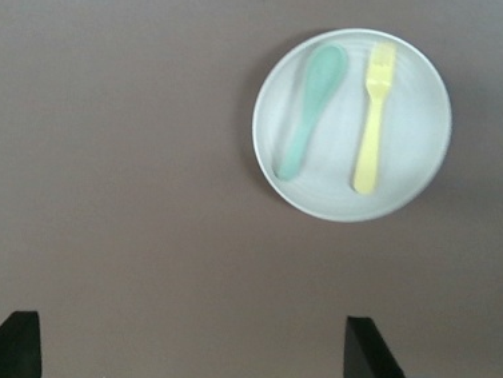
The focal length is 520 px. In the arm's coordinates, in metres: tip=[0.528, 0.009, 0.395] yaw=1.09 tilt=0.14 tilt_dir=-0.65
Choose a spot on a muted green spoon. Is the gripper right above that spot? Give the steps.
Muted green spoon: at (306, 111)
Where the gripper would land: (224, 123)
Offset right in the picture ≈ 0.086 m
Offset up in the picture ≈ 0.013 m
Picture right, in the arm's axes = (cos(yaw), sin(yaw)) = (cos(1.09), sin(1.09)) = (0.462, 0.887)
Picture up, in the arm's axes = (-sin(yaw), cos(yaw)) = (-0.887, 0.462)
Move = offset right · picture right + offset up · picture up = 0.086 · (0.462, 0.887) + 0.013 · (-0.887, 0.462) = (0.028, 0.082) m
Target = tip + move = (0.528, 0.009) + (0.028, 0.082) = (0.556, 0.091) m
Distance to move = √(0.028² + 0.082²) = 0.087 m
Lined up (within 0.02 m)? 0.087 ≥ 0.02, so no
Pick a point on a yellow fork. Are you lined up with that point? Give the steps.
Yellow fork: at (372, 135)
Where the gripper would land: (224, 123)
Offset right in the picture ≈ 0.156 m
Offset up in the picture ≈ -0.013 m
Picture right, in the arm's axes = (cos(yaw), sin(yaw)) = (cos(1.09), sin(1.09)) = (0.462, 0.887)
Picture up, in the arm's axes = (-sin(yaw), cos(yaw)) = (-0.887, 0.462)
Move = offset right · picture right + offset up · picture up = 0.156 · (0.462, 0.887) + (-0.013) · (-0.887, 0.462) = (0.084, 0.132) m
Target = tip + move = (0.528, 0.009) + (0.084, 0.132) = (0.612, 0.141) m
Distance to move = √(0.084² + 0.132²) = 0.156 m
Lined up (within 0.02 m)? 0.156 ≥ 0.02, so no
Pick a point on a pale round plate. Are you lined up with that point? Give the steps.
Pale round plate: at (342, 187)
Where the gripper would land: (224, 123)
Offset right in the picture ≈ 0.127 m
Offset up in the picture ≈ -0.073 m
Picture right, in the arm's axes = (cos(yaw), sin(yaw)) = (cos(1.09), sin(1.09)) = (0.462, 0.887)
Picture up, in the arm's axes = (-sin(yaw), cos(yaw)) = (-0.887, 0.462)
Move = offset right · picture right + offset up · picture up = 0.127 · (0.462, 0.887) + (-0.073) · (-0.887, 0.462) = (0.123, 0.079) m
Target = tip + move = (0.528, 0.009) + (0.123, 0.079) = (0.651, 0.088) m
Distance to move = √(0.123² + 0.079²) = 0.146 m
Lined up (within 0.02 m)? 0.146 ≥ 0.02, so no
